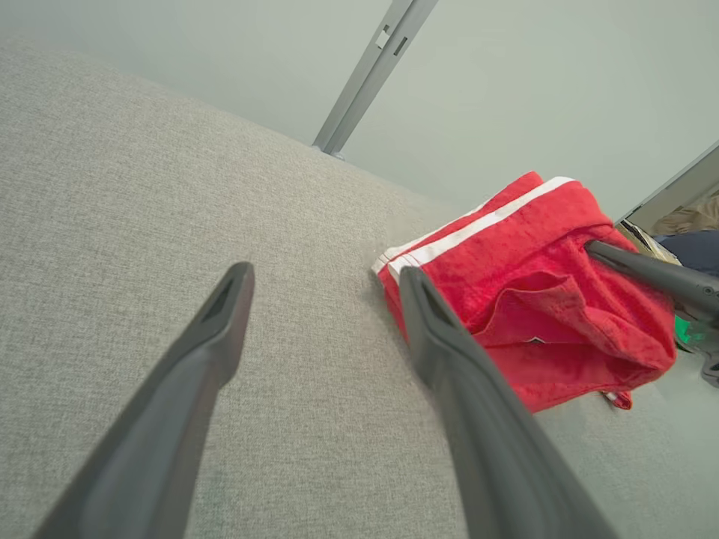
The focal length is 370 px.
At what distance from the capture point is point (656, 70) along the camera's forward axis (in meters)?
0.797

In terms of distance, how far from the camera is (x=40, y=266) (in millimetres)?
157

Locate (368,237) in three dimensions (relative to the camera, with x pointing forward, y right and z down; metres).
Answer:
(0.344, 0.008, -0.029)

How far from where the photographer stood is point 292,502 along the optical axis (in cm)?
16.8

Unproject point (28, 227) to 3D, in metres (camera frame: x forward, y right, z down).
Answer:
(0.163, -0.167, -0.021)

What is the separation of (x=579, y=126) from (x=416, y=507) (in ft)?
3.016

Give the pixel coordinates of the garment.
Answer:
(532, 293)

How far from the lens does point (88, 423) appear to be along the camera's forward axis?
0.136 metres

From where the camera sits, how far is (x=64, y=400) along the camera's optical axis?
5.30 inches

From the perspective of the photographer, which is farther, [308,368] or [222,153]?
[222,153]

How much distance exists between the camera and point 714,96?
34.22 inches

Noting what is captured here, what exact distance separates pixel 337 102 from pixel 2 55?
0.550 m

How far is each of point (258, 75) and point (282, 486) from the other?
62.6 centimetres

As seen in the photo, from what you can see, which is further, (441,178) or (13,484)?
(441,178)

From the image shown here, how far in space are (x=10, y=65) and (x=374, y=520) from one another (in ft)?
1.244

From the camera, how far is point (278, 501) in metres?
0.165

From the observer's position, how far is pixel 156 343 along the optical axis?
6.70 inches

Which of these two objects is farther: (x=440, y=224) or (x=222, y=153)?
(x=440, y=224)
